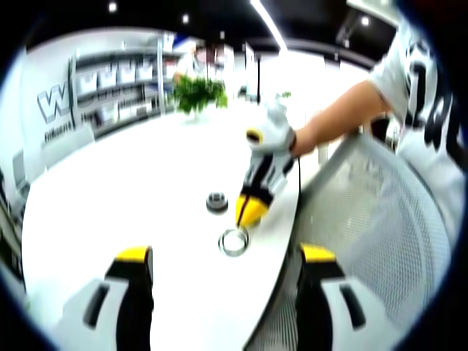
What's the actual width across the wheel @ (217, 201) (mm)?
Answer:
41 millimeters
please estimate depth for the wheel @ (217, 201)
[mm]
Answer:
286 millimeters
